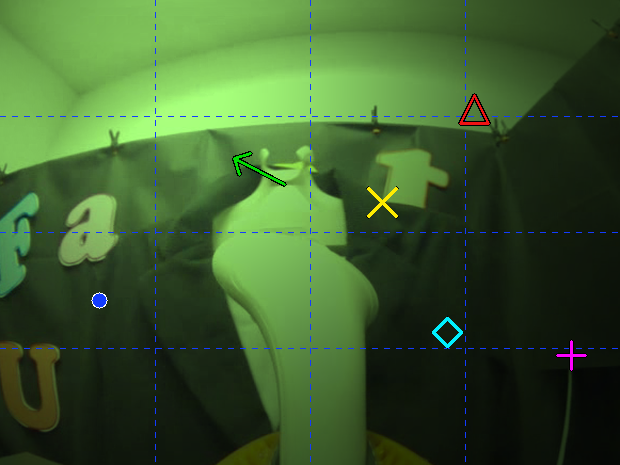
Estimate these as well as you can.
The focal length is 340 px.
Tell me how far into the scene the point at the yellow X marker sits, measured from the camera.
The point at the yellow X marker sits about 35.1 cm away.
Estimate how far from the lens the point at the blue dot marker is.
30.7 cm or so.
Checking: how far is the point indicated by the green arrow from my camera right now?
The camera is 91.2 cm from the point indicated by the green arrow.
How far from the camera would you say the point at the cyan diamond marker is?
Roughly 25.9 cm.
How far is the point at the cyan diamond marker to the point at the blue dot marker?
About 34.4 cm apart.
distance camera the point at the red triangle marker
101.4 cm, roughly.
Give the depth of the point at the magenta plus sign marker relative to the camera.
Roughly 51.6 cm from the viewpoint.
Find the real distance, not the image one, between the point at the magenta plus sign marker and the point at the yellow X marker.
approx 58.5 cm
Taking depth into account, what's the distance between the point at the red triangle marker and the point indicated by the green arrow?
It comes to 80.4 cm.
